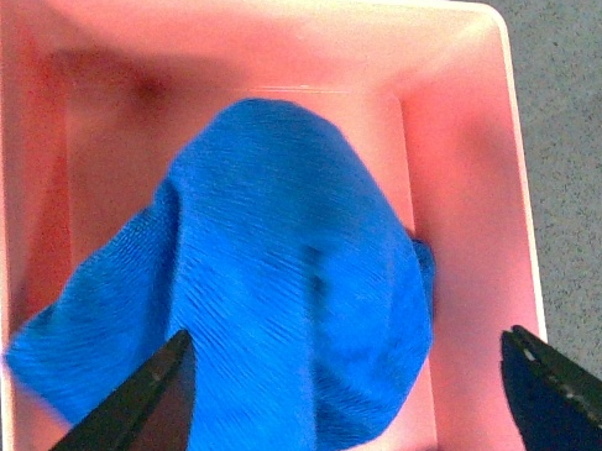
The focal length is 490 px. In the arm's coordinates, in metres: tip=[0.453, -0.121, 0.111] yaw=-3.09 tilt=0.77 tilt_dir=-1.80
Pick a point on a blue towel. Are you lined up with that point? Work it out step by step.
Blue towel: pixel (286, 287)
Where the gripper would land, going straight down: (252, 336)
Gap right in the picture ≈ 0.012 m
Gap up in the picture ≈ 0.019 m
Picture right, in the arm's axes = (cos(yaw), sin(yaw)) = (cos(-3.09), sin(-3.09)) = (-0.999, -0.052)
Picture up, in the arm's axes = (-sin(yaw), cos(yaw)) = (0.052, -0.999)
Move = gap right * picture right + gap up * picture up = 0.012 * (-0.999, -0.052) + 0.019 * (0.052, -0.999) = (-0.011, -0.020) m
Target = tip + move = (0.453, -0.121) + (-0.011, -0.020) = (0.442, -0.141) m
Length of the move = sqrt((-0.011)^2 + (-0.020)^2) = 0.023 m
Lined up (within 0.02 m)? 0.023 >= 0.02, so no
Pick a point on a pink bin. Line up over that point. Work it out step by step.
Pink bin: pixel (236, 29)
Where the gripper would land, going straight down: (252, 336)
Gap right in the picture ≈ -0.007 m
Gap up in the picture ≈ 0.154 m
Picture right, in the arm's axes = (cos(yaw), sin(yaw)) = (cos(-3.09), sin(-3.09)) = (-0.999, -0.052)
Picture up, in the arm's axes = (-sin(yaw), cos(yaw)) = (0.052, -0.999)
Move = gap right * picture right + gap up * picture up = -0.007 * (-0.999, -0.052) + 0.154 * (0.052, -0.999) = (0.015, -0.153) m
Target = tip + move = (0.453, -0.121) + (0.015, -0.153) = (0.468, -0.274) m
Length of the move = sqrt(0.015^2 + (-0.153)^2) = 0.154 m
Already lined up (within 0.02 m)? 0.154 >= 0.02, so no
